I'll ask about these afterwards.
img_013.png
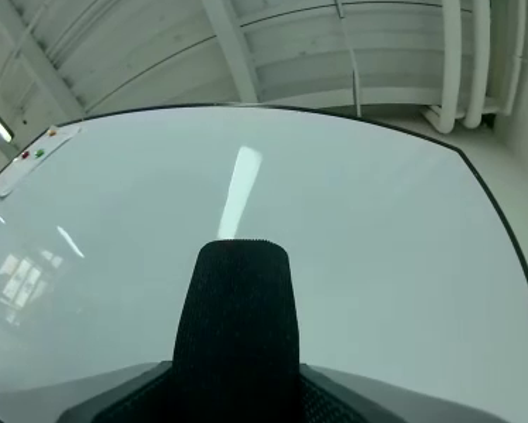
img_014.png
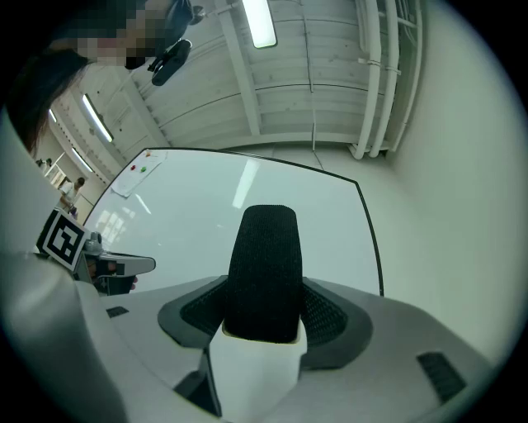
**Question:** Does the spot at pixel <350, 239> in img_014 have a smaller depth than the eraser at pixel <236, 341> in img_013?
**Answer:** no

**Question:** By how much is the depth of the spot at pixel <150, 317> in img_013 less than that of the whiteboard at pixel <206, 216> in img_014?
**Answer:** 19.5 cm

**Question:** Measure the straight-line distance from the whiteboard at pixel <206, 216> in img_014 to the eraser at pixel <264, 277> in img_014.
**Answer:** roughly 32.3 cm

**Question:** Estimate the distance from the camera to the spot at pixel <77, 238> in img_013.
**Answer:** roughly 21.7 cm

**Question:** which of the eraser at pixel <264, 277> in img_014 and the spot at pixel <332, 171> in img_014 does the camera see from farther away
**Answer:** the spot at pixel <332, 171> in img_014

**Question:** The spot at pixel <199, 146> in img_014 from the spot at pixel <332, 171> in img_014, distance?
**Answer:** roughly 195.9 cm

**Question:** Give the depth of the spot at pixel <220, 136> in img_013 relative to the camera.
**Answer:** roughly 38.4 cm

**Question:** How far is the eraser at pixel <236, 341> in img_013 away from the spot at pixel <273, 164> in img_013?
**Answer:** roughly 27.4 cm

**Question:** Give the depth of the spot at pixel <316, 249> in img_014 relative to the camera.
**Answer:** roughly 34.1 cm

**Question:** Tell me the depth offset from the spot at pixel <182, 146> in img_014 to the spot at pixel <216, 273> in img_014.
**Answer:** roughly -147.4 cm

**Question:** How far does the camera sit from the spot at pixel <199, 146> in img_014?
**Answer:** roughly 173.6 cm

